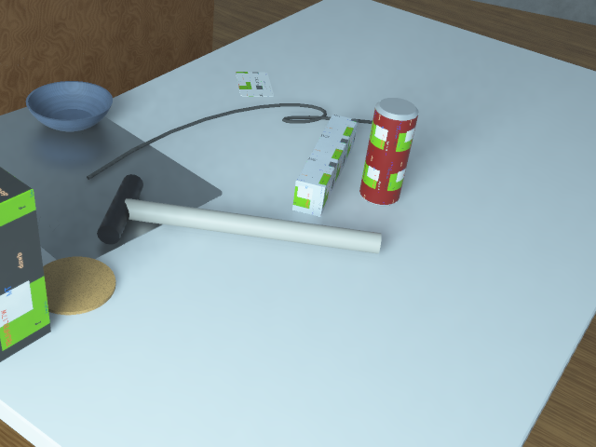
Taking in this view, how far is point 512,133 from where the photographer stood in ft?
3.897

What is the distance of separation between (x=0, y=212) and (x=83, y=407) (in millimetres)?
192

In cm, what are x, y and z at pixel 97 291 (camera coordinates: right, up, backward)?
(-21.4, -7.2, -79.8)

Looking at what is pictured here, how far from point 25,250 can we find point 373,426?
356mm

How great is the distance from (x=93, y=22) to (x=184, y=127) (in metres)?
0.585

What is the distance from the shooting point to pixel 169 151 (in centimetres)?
104.4

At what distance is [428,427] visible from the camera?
70.7cm

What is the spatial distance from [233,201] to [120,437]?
1.248 feet

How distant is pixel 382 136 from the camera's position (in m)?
0.929

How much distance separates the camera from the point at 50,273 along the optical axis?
2.663ft

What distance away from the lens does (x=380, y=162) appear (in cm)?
94.9

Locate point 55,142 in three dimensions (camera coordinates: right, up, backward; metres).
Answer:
(-0.334, 0.111, -1.030)

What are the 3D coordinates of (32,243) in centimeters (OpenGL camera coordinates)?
(-24.0, -1.8, -67.4)

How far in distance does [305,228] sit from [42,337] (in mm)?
322

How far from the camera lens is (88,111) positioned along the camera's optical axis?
1.098 metres

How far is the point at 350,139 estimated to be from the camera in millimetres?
1052

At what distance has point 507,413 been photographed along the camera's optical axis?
28.81 inches
